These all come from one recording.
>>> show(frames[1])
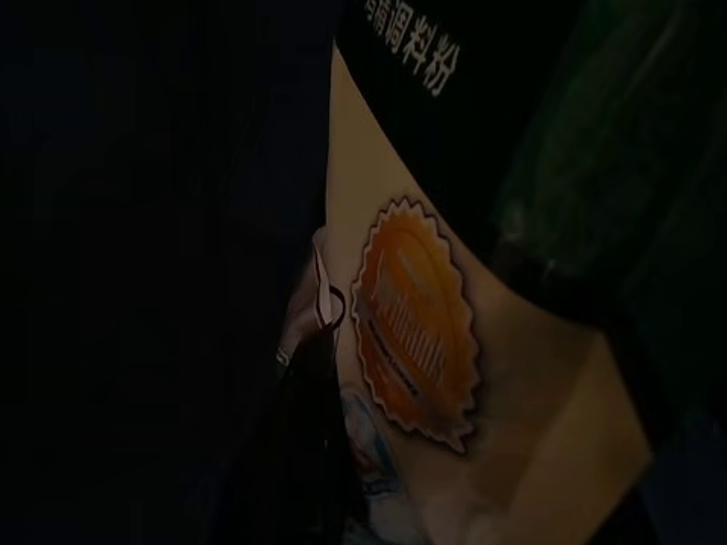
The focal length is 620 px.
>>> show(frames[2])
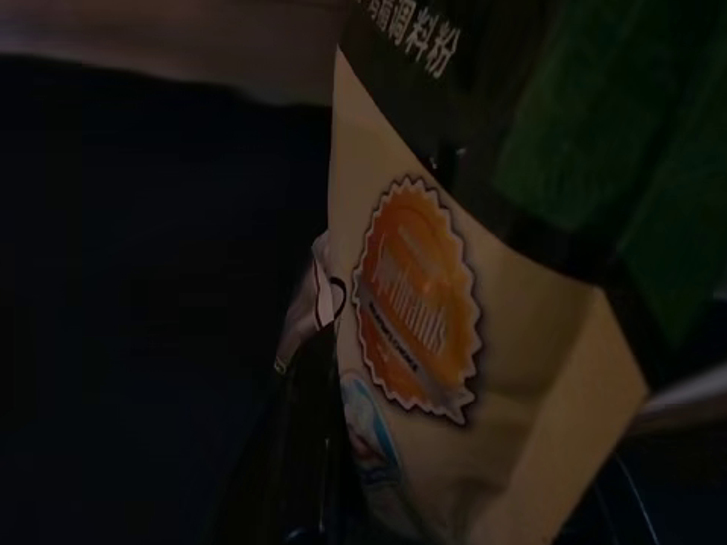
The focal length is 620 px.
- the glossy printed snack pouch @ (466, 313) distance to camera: 60 millimeters
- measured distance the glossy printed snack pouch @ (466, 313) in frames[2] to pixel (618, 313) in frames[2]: 14 millimeters
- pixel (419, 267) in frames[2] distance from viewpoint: 62 millimeters
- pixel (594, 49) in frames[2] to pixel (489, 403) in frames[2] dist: 33 millimeters
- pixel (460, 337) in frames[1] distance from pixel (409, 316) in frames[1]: 6 millimeters
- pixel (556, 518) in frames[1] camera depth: 60 millimeters
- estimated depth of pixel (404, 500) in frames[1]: 68 millimeters
